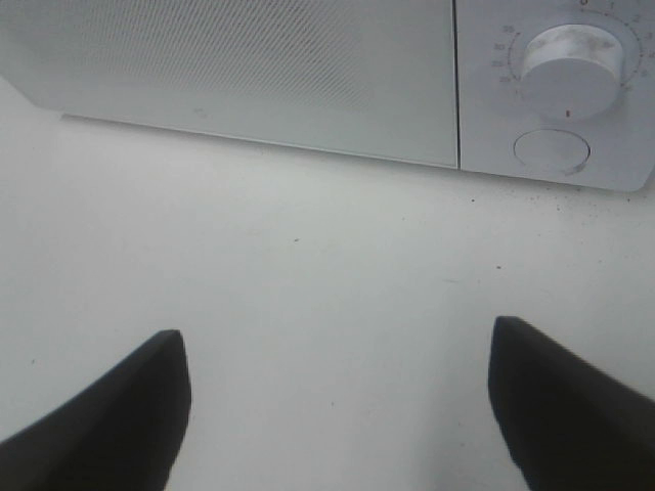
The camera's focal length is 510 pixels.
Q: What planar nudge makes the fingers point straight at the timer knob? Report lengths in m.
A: 0.091 m to the right / 0.057 m up.
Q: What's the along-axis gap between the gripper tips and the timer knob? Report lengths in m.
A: ~0.093 m.
